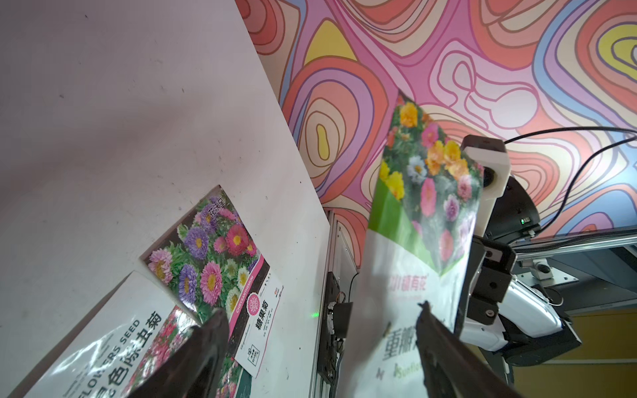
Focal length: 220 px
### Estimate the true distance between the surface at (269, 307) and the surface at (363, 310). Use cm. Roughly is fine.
roughly 25 cm

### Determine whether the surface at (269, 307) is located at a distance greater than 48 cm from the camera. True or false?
false

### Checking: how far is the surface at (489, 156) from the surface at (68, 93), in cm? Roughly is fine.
31 cm

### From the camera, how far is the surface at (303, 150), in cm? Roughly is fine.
About 62 cm.

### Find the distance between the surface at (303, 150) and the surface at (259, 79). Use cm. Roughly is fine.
About 23 cm.

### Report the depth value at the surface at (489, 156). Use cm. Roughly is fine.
Estimated at 18 cm.

